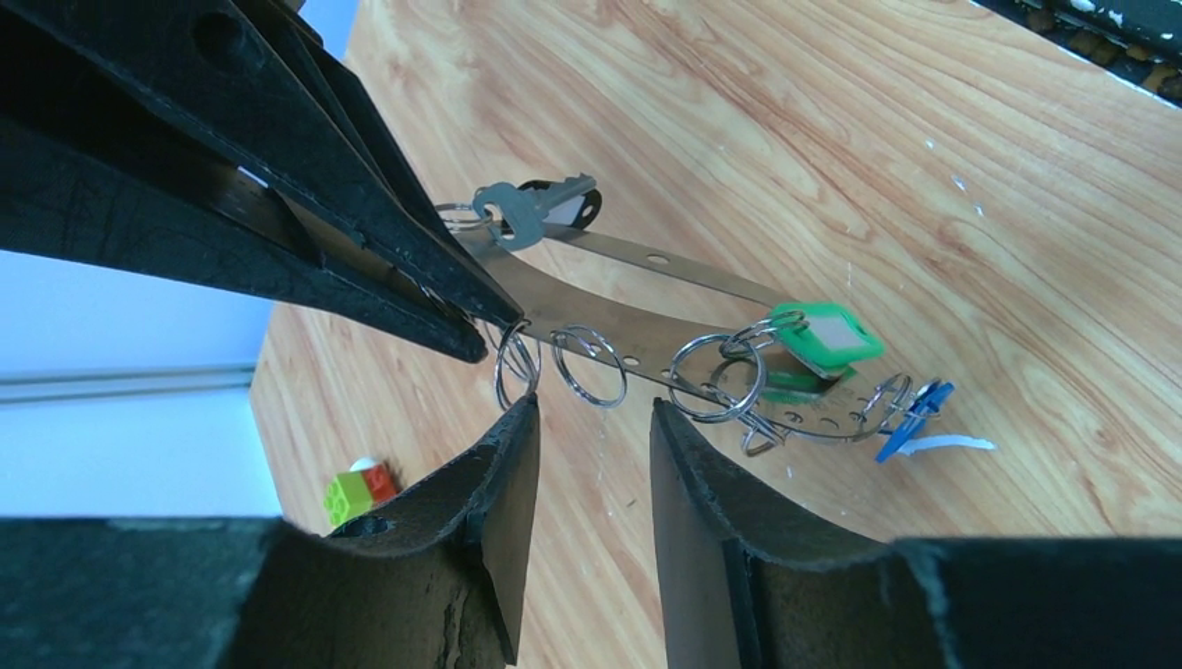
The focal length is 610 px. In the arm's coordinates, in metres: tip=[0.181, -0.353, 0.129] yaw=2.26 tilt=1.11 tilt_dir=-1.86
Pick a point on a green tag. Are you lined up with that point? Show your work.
Green tag: pixel (827, 337)
Where the gripper would land, going straight down: (824, 379)
Gap right in the picture ≈ 0.031 m
Gap up in the picture ≈ 0.019 m
Picture right, in the arm's axes = (cos(yaw), sin(yaw)) = (cos(2.26), sin(2.26)) = (-0.636, 0.772)
Picture up, in the arm's axes = (-sin(yaw), cos(yaw)) = (-0.772, -0.636)
Move = gap right · picture right + gap up · picture up = 0.031 · (-0.636, 0.772) + 0.019 · (-0.772, -0.636) = (-0.034, 0.012) m
Target = tip + move = (0.181, -0.353) + (-0.034, 0.012) = (0.147, -0.341) m
Distance to move = √((-0.034)² + 0.012²) = 0.036 m
Lined up (within 0.02 m)? 0.036 ≥ 0.02, so no
